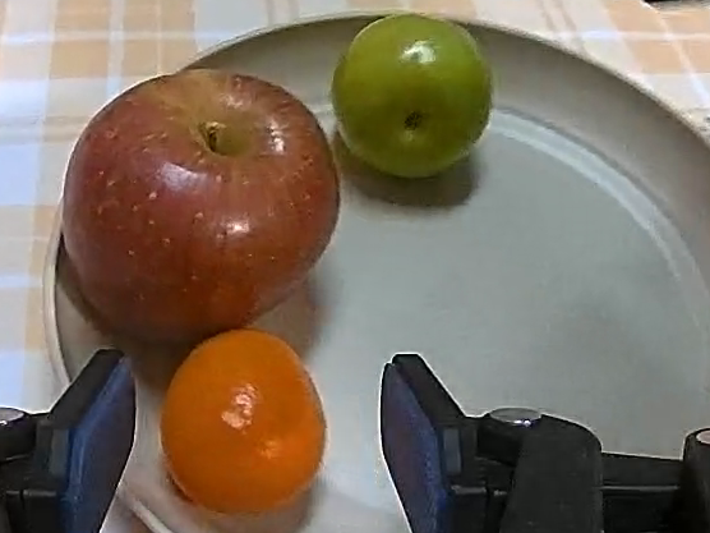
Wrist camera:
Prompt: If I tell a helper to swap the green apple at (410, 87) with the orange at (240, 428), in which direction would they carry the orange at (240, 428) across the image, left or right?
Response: right

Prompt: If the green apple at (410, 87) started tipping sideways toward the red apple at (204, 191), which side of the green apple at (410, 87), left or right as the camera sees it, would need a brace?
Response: left

